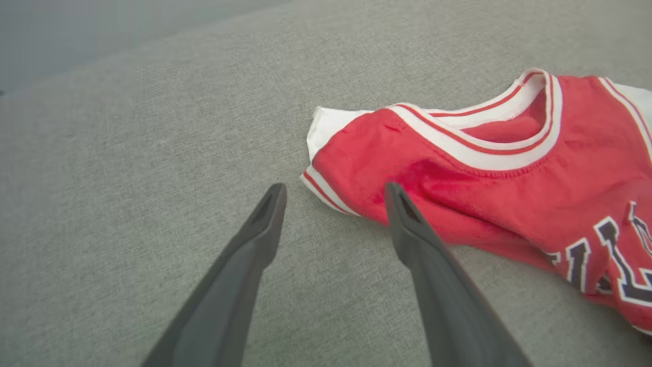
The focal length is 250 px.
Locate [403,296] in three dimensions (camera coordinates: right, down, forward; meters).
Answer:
(0.047, 0.073, 0.148)

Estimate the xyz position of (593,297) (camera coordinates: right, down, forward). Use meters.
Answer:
(0.166, 0.076, 0.144)

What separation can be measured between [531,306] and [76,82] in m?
0.40

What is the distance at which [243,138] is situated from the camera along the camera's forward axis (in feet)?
0.61

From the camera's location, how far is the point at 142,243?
0.503ft

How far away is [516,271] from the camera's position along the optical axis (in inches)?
6.17

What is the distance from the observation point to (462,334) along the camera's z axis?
5.3cm

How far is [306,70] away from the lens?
21.6cm

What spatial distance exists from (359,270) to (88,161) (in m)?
0.21

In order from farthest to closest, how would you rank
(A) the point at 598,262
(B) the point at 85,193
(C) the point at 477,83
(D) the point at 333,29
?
(D) the point at 333,29, (C) the point at 477,83, (B) the point at 85,193, (A) the point at 598,262

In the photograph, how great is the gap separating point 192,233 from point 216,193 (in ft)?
0.10

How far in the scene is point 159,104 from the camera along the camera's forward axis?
198 mm

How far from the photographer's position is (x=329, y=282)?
5.85 inches

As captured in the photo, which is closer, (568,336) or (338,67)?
(568,336)

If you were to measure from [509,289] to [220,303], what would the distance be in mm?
175

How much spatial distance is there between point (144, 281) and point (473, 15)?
0.37 meters

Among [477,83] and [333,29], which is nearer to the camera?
[477,83]

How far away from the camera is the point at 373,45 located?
23.2 centimetres

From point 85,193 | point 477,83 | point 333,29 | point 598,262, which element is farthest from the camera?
point 333,29

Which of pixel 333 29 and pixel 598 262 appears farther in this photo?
pixel 333 29

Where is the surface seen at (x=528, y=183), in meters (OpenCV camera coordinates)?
(0.129, 0.005, 0.154)

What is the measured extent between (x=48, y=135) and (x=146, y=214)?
0.395 feet

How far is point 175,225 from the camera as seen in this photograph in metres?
0.16
